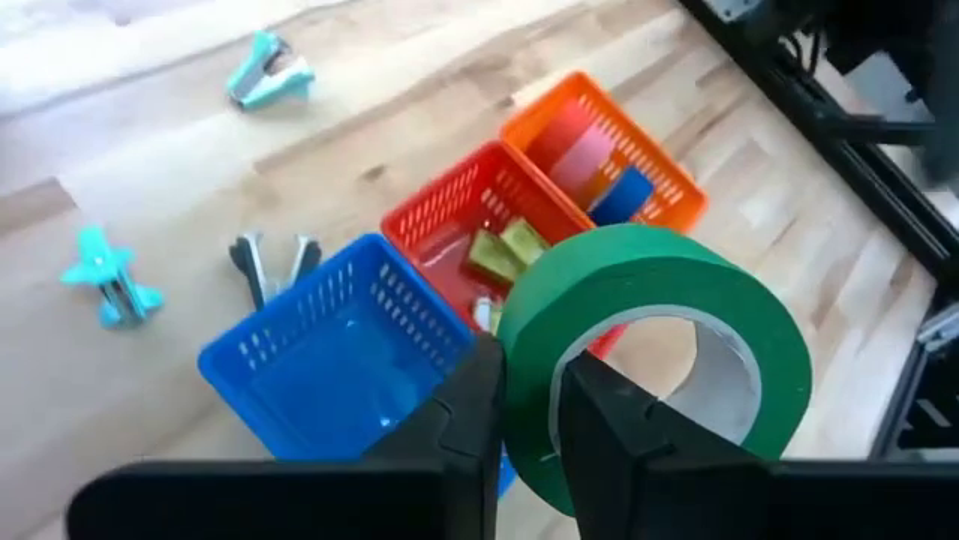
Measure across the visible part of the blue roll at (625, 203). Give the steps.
Actual span ≈ 3.1 cm
Edges: (609, 189), (638, 214)
Span in pixels = √((638 - 609)² + (214 - 189)²) = 38 px
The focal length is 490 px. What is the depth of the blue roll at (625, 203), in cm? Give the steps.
Depth = focal length · actual span / span in pixels = 490 · 3.1 / 38 = 40.0 cm
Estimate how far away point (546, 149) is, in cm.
39.2
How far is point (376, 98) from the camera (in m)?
0.411
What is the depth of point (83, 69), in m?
0.326
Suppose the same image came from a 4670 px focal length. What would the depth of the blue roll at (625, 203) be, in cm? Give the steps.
Depth = focal length · actual span / span in pixels = 4670 · 3.1 / 38 = 381.0 cm
